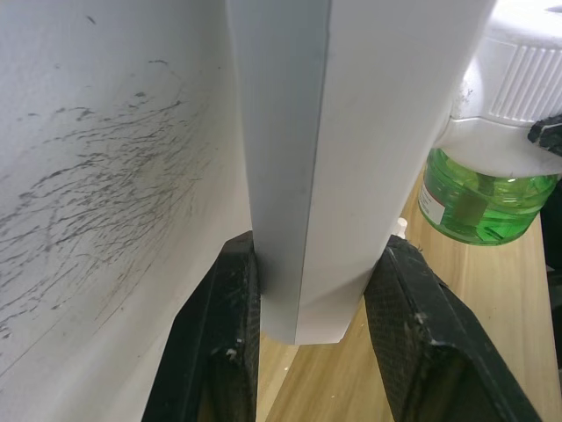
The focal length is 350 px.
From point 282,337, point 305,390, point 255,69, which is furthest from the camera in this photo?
point 305,390

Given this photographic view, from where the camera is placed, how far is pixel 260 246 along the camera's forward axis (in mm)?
76

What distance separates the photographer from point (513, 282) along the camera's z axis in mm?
398

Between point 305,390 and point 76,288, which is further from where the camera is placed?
point 305,390

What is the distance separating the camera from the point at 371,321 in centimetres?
8.2

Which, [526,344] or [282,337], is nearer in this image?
[282,337]

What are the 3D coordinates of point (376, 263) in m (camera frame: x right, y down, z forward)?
(0.020, 0.012, 0.077)

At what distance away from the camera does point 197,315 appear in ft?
0.214

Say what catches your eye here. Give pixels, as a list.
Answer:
- green bottle [483, 200]

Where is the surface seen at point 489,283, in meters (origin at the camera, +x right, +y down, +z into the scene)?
(0.232, 0.085, 0.391)

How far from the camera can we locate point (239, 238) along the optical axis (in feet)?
0.284

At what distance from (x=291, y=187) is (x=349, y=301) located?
0.040m

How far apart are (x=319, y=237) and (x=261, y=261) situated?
0.017 m

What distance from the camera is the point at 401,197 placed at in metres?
0.064

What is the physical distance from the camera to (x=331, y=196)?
62 mm

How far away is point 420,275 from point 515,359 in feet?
1.161

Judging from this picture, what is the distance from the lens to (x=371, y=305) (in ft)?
0.272

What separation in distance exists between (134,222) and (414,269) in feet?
0.241
